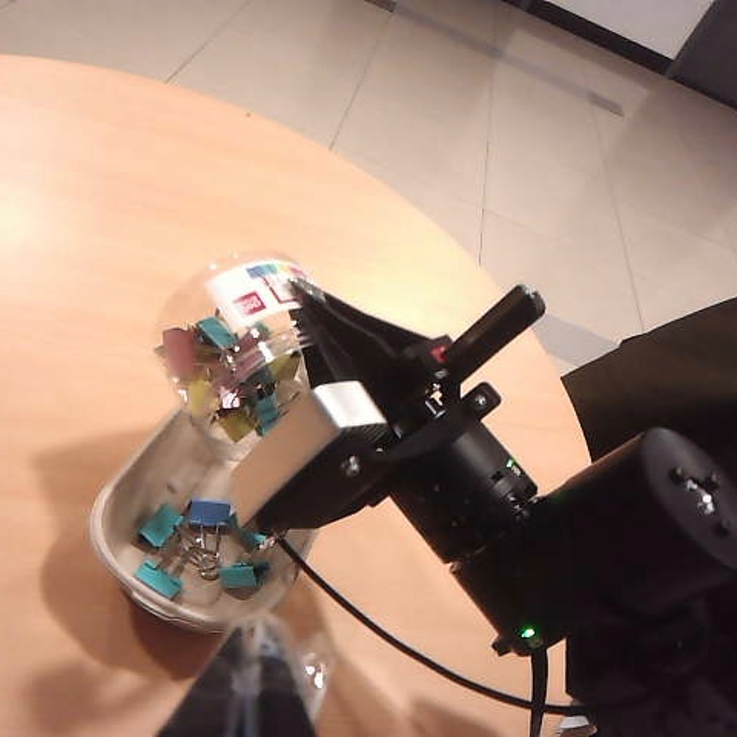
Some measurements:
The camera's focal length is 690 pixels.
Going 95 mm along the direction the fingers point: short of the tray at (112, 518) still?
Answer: Yep
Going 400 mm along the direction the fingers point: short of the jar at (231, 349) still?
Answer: Nope
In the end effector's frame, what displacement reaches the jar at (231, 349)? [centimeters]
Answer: The hand-frame displacement from the fingertips to the jar at (231, 349) is 3.4 cm left, 7.5 cm down and 23.5 cm forward.
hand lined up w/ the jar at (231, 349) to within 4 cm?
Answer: Nope
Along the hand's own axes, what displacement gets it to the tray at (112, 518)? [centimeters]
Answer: You'd move 10.4 cm left, 17.8 cm down and 23.1 cm forward.
